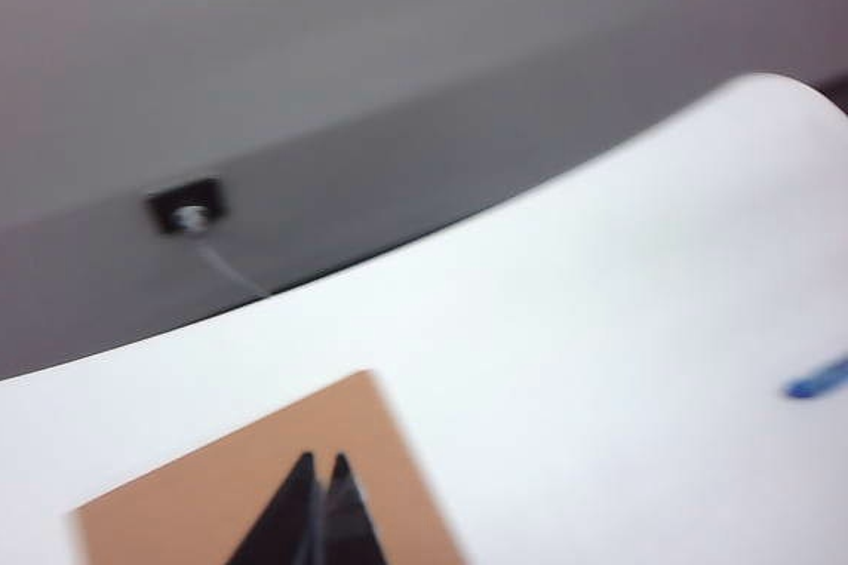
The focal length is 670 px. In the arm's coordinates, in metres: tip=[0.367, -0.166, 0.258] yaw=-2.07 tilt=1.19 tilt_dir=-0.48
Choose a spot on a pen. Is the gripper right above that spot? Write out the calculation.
Pen: at (817, 378)
Where the gripper would land: below the picture
Gap right in the picture ≈ 0.265 m
Gap up in the picture ≈ 0.159 m
Picture right, in the arm's axes = (cos(yaw), sin(yaw)) = (cos(-2.07), sin(-2.07)) = (-0.479, -0.878)
Picture up, in the arm's axes = (-sin(yaw), cos(yaw)) = (0.878, -0.479)
Move = gap right * picture right + gap up * picture up = 0.265 * (-0.479, -0.878) + 0.159 * (0.878, -0.479) = (0.013, -0.309) m
New position = tip + move = (0.367, -0.166) + (0.013, -0.309) = (0.380, -0.475) m
Distance to move = sqrt(0.013^2 + (-0.309)^2) = 0.309 m
Lined up (within 0.02 m)? 0.309 >= 0.02, so no
